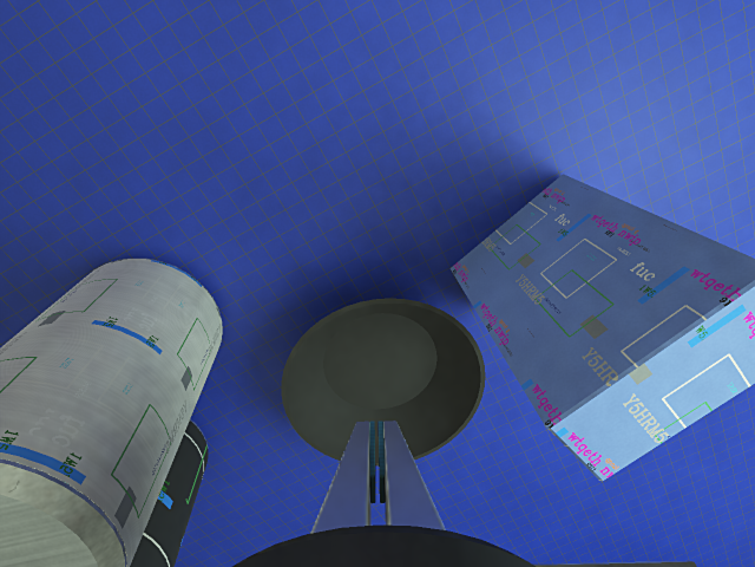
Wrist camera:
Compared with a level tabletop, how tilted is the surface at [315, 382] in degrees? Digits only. 49
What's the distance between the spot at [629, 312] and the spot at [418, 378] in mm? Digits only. 128
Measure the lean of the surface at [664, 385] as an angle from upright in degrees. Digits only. 90
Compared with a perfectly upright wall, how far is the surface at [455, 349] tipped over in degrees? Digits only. 39
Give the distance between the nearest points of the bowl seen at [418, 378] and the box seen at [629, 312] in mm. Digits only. 10
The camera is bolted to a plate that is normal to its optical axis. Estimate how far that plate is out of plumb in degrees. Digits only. 65
